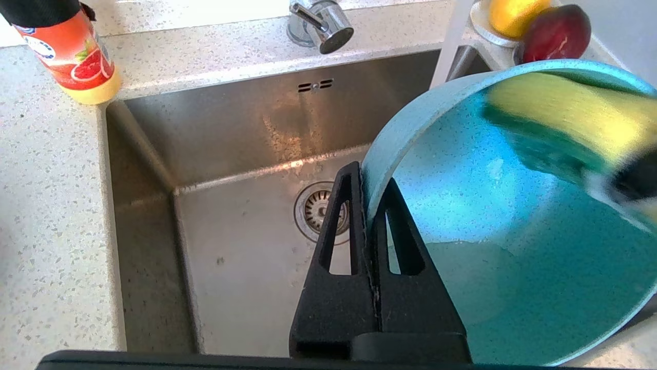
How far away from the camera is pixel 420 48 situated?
1.487 ft

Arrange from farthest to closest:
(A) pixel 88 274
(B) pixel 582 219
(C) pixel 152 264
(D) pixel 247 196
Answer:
(D) pixel 247 196, (C) pixel 152 264, (A) pixel 88 274, (B) pixel 582 219

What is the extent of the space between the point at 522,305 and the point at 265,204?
41.4 cm

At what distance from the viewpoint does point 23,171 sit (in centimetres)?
29.7

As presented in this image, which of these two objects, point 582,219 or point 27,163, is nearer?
point 582,219

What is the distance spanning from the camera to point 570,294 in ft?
0.476

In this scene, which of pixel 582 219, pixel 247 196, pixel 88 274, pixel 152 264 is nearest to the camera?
pixel 582 219

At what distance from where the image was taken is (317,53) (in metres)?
0.409

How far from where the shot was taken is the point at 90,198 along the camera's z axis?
29.2 centimetres

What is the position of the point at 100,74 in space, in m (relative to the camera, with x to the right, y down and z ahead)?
(-0.221, -0.112, 0.319)

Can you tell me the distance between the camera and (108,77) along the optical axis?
32.9 cm

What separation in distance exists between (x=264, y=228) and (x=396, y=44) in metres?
0.319

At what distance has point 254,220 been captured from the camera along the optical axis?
0.507 meters

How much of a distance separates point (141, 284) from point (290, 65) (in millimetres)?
286

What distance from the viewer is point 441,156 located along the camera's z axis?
162 mm

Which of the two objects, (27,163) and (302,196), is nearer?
(27,163)

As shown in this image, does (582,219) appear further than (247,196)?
No

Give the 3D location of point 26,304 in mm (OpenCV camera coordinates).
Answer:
(-224, 84, 245)

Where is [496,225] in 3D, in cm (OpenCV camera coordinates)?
(8.7, 1.8, 17.3)

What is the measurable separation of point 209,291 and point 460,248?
1.234 ft

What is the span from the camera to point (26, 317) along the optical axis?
0.789ft

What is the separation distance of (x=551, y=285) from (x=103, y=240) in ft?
1.031

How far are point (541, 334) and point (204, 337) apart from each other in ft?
1.305
